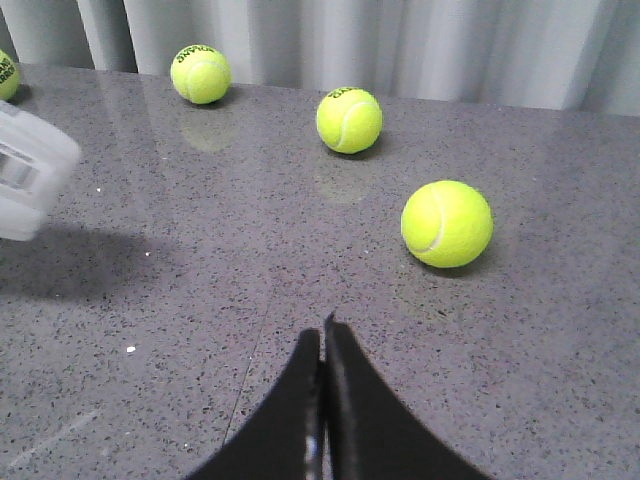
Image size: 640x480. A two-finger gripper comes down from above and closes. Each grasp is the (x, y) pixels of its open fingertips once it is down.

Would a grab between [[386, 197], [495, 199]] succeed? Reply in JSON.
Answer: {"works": false, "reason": "slips"}

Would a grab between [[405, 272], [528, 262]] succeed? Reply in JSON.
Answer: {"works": false, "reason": "misses"}

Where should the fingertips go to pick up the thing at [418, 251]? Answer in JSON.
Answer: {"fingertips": [[387, 222], [506, 231]]}

